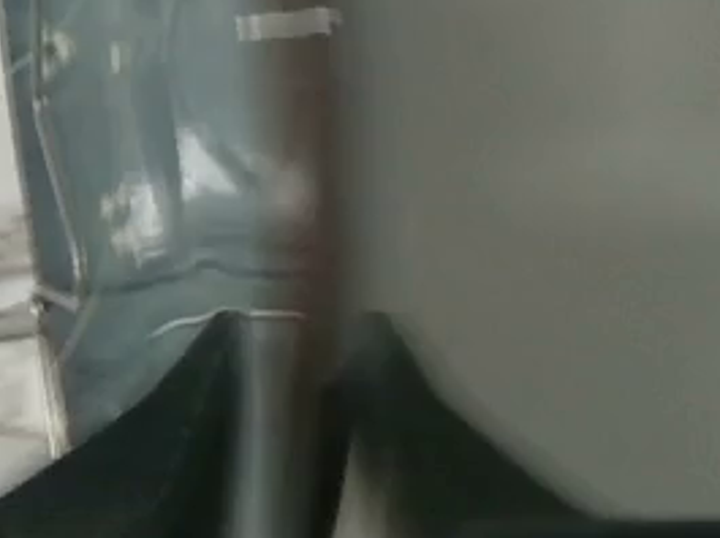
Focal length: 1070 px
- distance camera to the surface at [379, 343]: 0.129 m
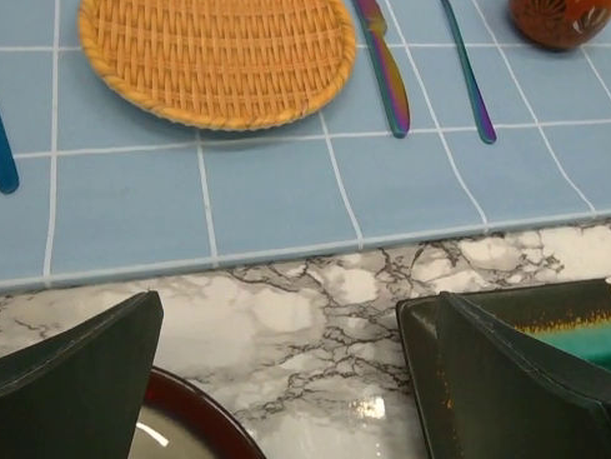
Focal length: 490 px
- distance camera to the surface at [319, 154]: 0.312 m
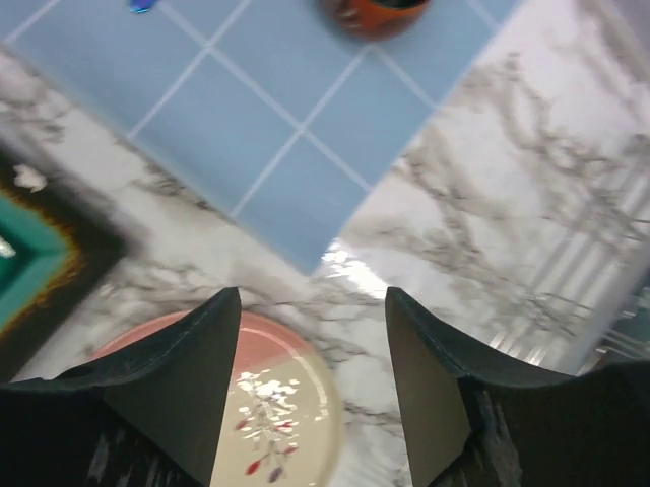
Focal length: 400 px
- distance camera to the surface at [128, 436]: 0.066 m
